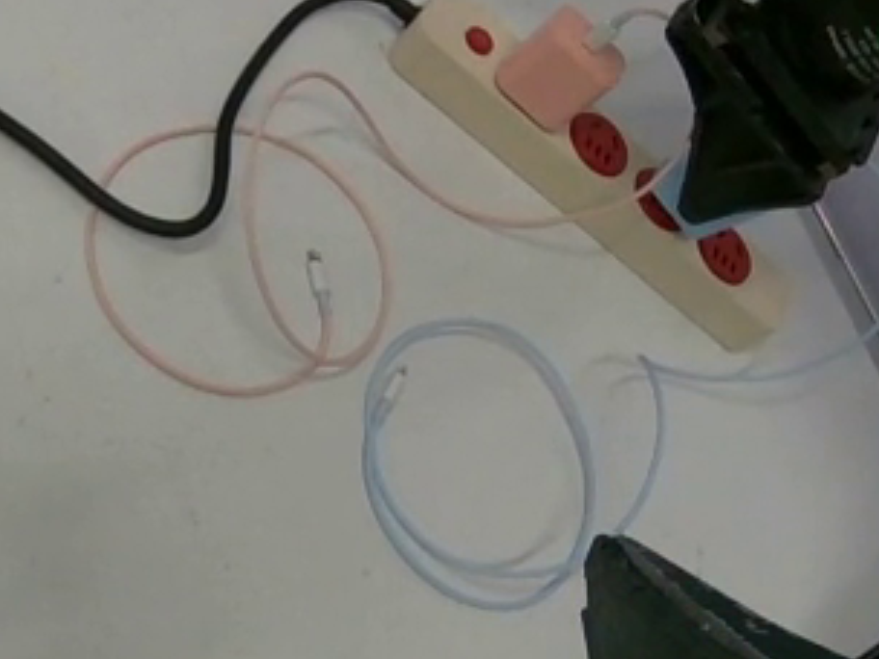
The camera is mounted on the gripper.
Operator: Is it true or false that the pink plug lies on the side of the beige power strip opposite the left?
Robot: false
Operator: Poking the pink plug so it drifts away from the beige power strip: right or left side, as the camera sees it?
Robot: right
